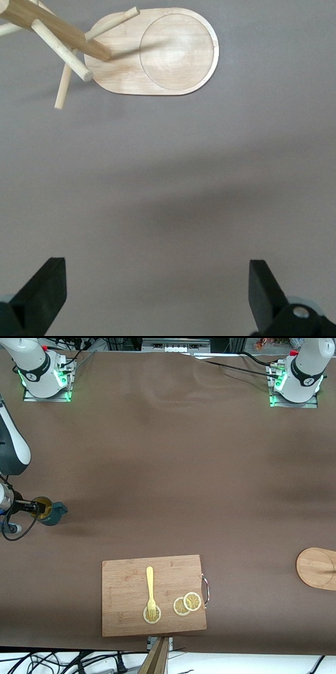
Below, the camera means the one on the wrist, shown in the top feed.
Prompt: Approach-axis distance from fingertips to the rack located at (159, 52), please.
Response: Approximately 353 mm.

